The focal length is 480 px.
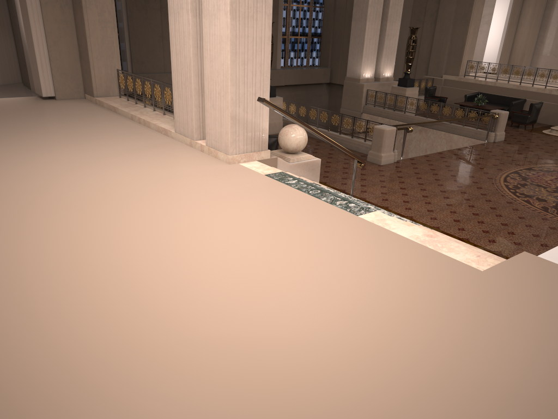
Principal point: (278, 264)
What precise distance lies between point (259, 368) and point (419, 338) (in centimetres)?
118

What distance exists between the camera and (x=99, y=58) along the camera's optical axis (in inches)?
423

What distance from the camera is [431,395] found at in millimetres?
2885

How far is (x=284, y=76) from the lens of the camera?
22.4 metres

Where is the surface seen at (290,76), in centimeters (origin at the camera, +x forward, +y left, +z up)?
(2271, -53, 891)

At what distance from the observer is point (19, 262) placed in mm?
4133

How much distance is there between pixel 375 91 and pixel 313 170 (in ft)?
32.1

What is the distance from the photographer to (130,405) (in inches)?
107

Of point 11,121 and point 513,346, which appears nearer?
point 513,346

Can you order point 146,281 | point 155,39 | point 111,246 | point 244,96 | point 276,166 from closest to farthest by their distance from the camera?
point 146,281 → point 111,246 → point 244,96 → point 276,166 → point 155,39

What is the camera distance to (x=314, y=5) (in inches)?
909

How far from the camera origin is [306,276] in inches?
163

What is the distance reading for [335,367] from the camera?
308 centimetres

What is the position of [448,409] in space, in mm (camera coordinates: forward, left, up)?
(2781, -980, -841)

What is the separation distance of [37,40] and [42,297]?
9262 mm

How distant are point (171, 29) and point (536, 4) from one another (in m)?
19.6

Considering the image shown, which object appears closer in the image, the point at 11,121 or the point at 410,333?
the point at 410,333

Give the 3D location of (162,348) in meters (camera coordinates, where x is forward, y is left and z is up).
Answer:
(3.17, 0.77, -0.56)

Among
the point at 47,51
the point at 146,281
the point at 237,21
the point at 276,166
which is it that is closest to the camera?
the point at 146,281

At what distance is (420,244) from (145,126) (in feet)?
20.6

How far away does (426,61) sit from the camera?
1998 centimetres

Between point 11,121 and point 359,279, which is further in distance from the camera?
point 11,121

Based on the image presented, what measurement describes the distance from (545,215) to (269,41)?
569cm
